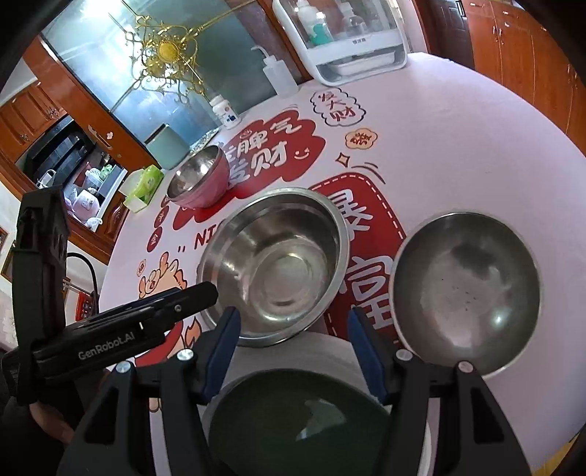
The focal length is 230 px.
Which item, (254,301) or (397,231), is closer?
(397,231)

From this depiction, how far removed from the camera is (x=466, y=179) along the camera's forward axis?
7.28 inches

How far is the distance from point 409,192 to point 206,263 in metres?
0.23

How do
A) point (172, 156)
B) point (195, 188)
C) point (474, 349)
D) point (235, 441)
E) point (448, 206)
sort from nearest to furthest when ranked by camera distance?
point (474, 349), point (235, 441), point (448, 206), point (195, 188), point (172, 156)

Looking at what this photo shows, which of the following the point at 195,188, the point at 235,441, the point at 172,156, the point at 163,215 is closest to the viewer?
the point at 235,441

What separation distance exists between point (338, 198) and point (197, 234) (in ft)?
0.75

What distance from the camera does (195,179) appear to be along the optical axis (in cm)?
35.6

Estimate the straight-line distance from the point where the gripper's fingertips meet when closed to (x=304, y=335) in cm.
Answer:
5.1

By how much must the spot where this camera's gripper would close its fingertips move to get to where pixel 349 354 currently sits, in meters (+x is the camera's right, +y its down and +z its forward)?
(0.039, 0.038, 0.019)

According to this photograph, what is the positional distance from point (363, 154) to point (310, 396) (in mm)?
279

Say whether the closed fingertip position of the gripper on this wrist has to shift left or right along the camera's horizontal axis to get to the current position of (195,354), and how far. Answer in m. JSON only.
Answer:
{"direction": "left", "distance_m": 0.040}

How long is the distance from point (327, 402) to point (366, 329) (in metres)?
0.07

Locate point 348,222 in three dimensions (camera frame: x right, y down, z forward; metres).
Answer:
(0.057, -0.031, 0.228)

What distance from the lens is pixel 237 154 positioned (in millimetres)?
423

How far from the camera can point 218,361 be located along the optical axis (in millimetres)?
81

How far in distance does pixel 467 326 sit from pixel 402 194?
149 mm

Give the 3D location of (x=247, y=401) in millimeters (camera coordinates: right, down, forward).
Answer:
(-38, 120, 149)

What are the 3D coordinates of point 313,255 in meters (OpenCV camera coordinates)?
(0.019, 0.003, 0.223)

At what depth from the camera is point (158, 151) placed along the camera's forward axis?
542 millimetres

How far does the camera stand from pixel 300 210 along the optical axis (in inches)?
8.55

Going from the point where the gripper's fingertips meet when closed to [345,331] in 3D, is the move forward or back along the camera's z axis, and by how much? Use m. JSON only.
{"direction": "forward", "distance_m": 0.047}

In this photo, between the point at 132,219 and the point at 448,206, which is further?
the point at 132,219

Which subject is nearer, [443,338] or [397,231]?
[443,338]

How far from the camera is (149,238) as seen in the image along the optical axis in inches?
16.95

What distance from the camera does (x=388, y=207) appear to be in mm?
215

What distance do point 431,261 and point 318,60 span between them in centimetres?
48.1

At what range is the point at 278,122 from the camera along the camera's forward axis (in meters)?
0.42
